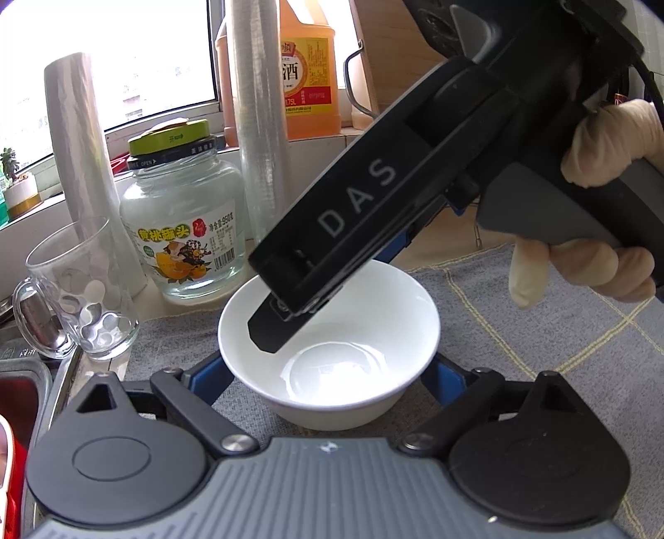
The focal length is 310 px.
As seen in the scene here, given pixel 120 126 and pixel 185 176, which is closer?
pixel 185 176

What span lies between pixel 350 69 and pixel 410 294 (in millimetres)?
263

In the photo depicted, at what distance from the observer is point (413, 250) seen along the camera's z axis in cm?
30.9

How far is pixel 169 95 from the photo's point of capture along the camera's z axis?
0.351 meters

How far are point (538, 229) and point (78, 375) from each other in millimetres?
296

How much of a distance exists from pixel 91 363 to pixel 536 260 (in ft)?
0.959

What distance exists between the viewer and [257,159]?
0.253 meters

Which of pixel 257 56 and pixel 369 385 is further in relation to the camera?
pixel 257 56

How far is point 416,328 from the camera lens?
0.514 ft

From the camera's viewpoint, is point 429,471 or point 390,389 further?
point 390,389

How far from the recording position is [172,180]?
0.665 feet

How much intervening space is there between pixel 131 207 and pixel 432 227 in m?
0.319

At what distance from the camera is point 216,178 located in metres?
0.226

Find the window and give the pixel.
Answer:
(125, 62)

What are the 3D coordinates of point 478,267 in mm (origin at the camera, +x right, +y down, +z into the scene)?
(142, -10, 270)

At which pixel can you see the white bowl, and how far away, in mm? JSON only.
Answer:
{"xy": [332, 361], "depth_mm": 176}

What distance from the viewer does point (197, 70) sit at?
0.346 meters

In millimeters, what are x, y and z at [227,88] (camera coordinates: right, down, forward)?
(-117, -218, 294)

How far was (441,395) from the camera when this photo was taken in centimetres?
11.8
